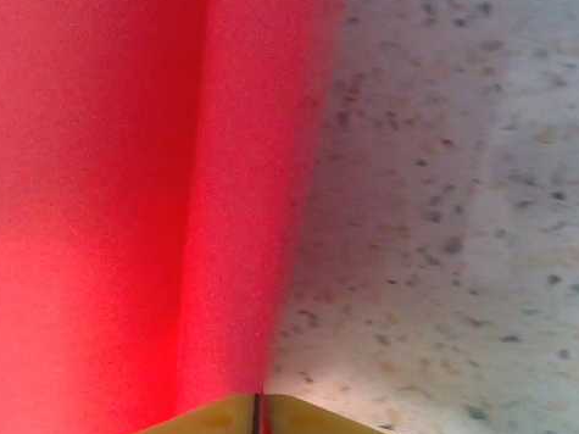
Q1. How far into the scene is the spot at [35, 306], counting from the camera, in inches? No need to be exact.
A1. 5 inches

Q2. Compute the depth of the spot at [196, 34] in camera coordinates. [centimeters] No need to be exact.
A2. 12 centimeters

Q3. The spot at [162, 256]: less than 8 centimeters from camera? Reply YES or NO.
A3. NO

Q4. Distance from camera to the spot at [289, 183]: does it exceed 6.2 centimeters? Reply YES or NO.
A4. YES

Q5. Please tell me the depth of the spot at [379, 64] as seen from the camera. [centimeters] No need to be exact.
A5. 10 centimeters

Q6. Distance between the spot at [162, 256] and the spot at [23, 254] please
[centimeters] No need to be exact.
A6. 4 centimeters

